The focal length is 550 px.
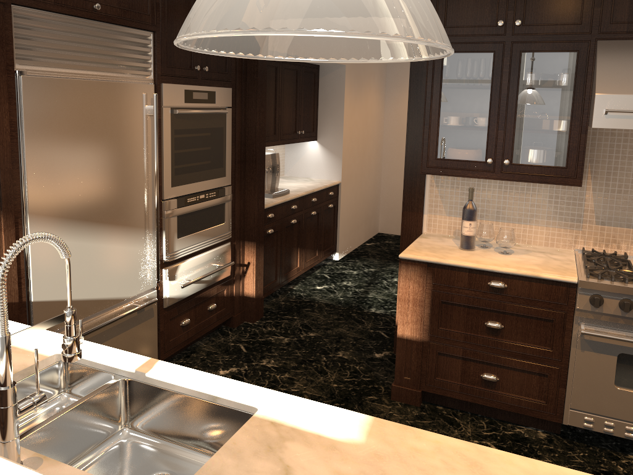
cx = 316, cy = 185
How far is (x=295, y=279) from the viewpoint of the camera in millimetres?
5476

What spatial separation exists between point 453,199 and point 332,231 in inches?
101

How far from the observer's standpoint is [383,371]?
3.64 m

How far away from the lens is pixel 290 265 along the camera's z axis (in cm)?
510

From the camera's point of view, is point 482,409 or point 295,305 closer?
point 482,409

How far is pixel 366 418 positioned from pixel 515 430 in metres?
1.95

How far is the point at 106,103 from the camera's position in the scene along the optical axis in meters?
2.86

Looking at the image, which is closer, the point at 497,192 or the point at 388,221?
the point at 497,192

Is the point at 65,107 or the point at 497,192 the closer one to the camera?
the point at 65,107

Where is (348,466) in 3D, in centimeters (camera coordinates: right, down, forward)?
(8, 66, 128)

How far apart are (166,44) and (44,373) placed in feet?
6.82

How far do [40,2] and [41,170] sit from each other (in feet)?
2.47

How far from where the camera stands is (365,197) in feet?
22.7

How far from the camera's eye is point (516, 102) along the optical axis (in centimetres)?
310

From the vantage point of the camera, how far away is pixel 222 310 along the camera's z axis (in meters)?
4.09

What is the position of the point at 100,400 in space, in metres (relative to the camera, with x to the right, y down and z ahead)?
(-0.65, 0.64, 1.64)

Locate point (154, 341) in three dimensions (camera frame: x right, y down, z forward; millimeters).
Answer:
(-1007, 967, 3388)

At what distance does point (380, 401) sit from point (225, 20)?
10.3ft

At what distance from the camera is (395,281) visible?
5496 mm

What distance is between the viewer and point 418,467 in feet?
4.22

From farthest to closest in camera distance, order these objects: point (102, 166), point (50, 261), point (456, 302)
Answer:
1. point (456, 302)
2. point (102, 166)
3. point (50, 261)

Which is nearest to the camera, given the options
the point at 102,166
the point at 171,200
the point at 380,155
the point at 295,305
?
the point at 102,166

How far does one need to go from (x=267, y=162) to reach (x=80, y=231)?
231 cm
